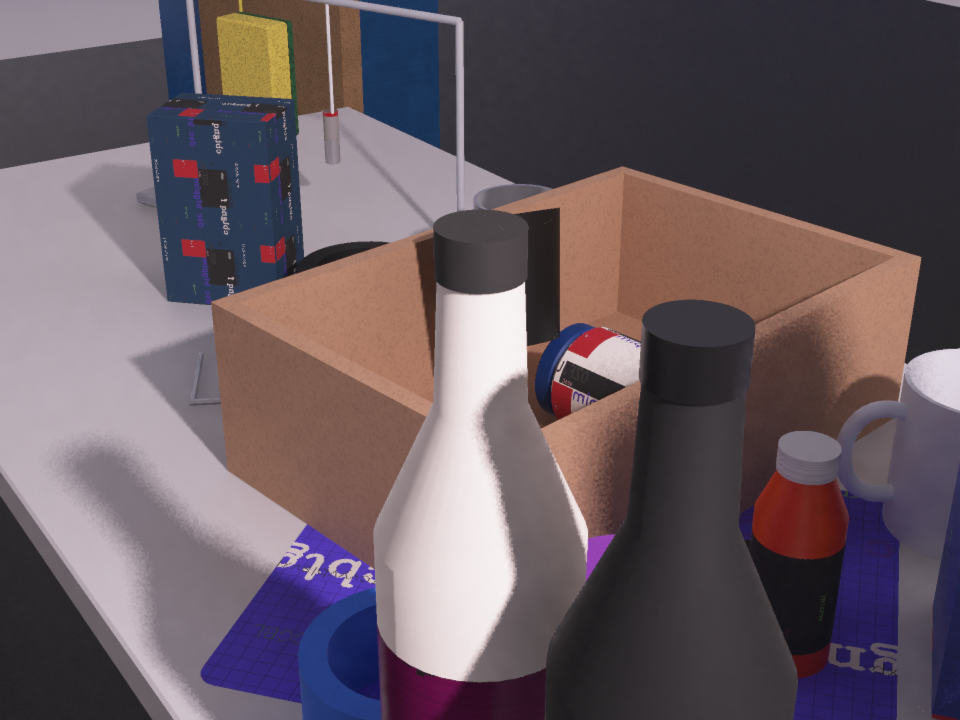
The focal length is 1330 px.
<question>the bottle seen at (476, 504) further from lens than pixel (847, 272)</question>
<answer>No</answer>
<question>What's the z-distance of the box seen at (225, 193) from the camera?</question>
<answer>Roughly 104.8 cm from the viewpoint.</answer>
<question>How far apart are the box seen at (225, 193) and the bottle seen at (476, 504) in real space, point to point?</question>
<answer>Looks like 67.1 cm.</answer>
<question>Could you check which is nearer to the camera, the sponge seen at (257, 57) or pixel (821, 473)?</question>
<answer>Pixel (821, 473), it seems.</answer>
